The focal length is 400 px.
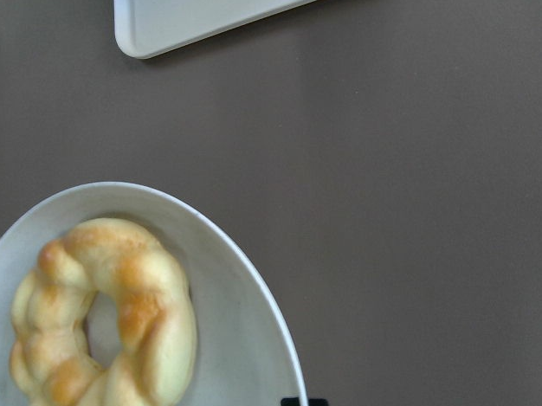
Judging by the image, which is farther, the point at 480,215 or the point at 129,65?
the point at 129,65

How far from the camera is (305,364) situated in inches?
11.43

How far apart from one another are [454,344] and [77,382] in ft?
0.715

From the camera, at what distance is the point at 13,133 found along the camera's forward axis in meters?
0.434

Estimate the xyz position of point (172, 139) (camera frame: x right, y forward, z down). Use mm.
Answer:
(-87, 355, -56)

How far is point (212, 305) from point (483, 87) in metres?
0.226

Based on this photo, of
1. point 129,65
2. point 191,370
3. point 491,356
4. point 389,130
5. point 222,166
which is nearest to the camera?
point 191,370

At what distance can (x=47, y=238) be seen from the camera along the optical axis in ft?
0.623

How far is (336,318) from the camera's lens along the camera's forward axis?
0.936ft

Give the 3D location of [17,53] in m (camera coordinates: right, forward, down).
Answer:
(-0.284, 0.447, -0.168)

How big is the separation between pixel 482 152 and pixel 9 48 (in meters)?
0.497

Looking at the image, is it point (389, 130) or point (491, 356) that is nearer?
point (491, 356)

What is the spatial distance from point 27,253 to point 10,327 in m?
0.038

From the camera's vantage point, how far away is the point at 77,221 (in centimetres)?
18.7

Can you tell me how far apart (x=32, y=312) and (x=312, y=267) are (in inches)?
7.11

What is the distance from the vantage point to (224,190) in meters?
0.330

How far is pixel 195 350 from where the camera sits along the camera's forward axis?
175 millimetres

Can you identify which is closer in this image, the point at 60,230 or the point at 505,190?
the point at 60,230

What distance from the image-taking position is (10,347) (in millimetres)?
191

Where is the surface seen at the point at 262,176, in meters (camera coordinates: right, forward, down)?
(-0.007, 0.318, -0.021)

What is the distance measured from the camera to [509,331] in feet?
0.808

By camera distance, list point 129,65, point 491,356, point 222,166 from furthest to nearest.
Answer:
point 129,65 → point 222,166 → point 491,356

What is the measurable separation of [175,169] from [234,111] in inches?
2.85
